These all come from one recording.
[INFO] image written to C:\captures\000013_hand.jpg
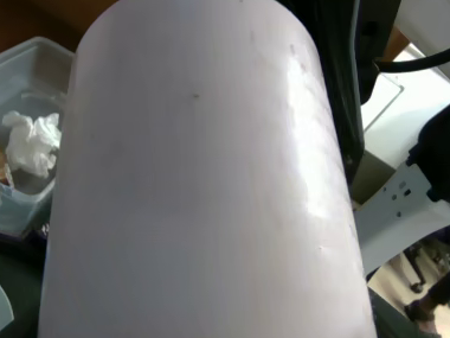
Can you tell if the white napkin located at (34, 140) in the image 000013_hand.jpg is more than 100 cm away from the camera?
no
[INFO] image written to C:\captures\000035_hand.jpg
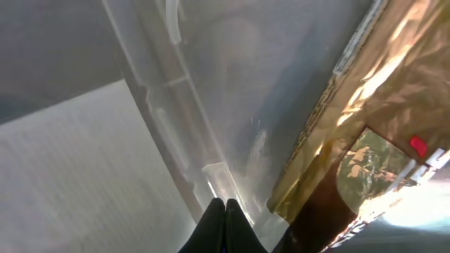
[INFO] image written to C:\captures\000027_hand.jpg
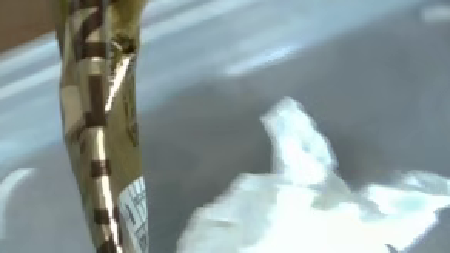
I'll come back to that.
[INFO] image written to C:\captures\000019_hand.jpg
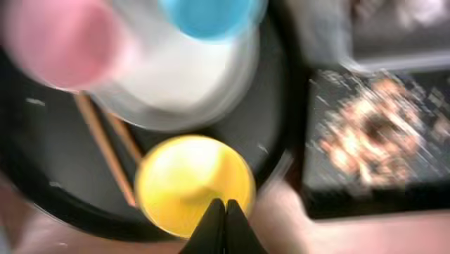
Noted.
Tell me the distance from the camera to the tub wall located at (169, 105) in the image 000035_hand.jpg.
around 10.8 cm
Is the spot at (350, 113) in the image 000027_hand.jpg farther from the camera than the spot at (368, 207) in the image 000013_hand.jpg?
no
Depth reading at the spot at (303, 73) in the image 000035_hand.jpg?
around 9.7 cm
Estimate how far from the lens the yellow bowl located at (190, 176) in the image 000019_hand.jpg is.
around 26.4 cm
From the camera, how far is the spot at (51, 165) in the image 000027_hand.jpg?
around 25.1 cm
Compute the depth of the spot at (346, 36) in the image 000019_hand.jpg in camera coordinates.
around 25.8 cm
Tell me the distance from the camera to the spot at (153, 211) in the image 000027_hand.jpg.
around 25.2 cm
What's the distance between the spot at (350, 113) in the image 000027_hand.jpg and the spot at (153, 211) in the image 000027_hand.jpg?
around 11.5 cm
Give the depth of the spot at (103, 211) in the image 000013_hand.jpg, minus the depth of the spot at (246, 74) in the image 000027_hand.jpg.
-20.2 cm
